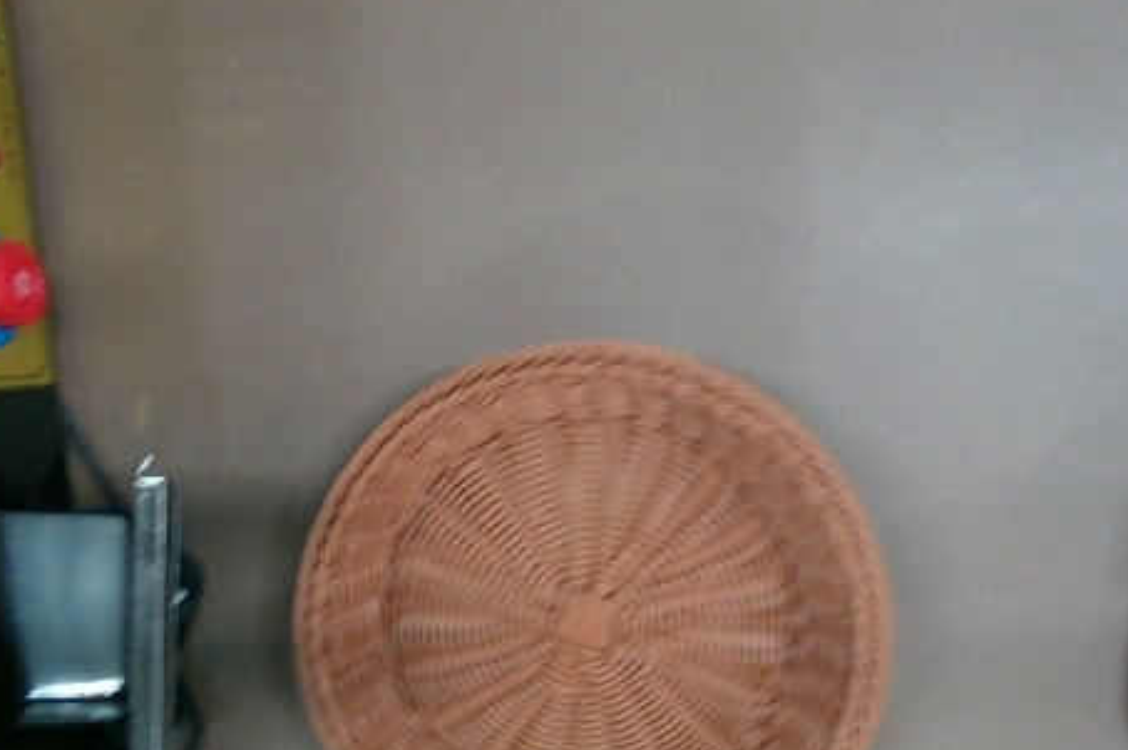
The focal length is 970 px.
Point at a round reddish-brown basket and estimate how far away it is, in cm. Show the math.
Position in the image: (590, 597)
Endpoints: (326, 744), (857, 501)
Apparent size = sqrt((857 - 326)**2 + (744 - 501)**2) = 584 px
Physical size ~ 29.1 cm
Depth = focal length * physical size / apparent size = 970 * 29.1 / 584 = 48.3 cm
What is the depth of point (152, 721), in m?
0.475
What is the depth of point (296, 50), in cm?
49.7
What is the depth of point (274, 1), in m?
0.495
